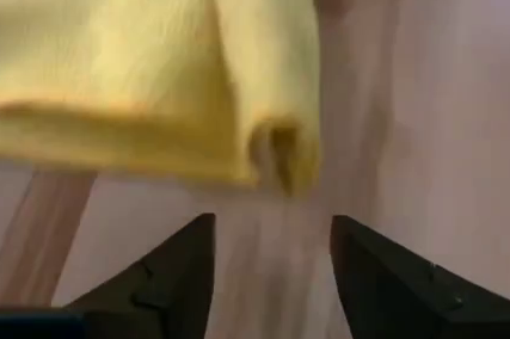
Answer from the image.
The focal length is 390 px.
From the gripper's perspective, how far above or below its aim is the cloth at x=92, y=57?
Up by 0.046m
How far in front of the tool tip does the cloth sit along the approach axis, ignoring sideways offset?
0.027m
How far does the cloth sit to either side of the jaws?
Left by 0.058m
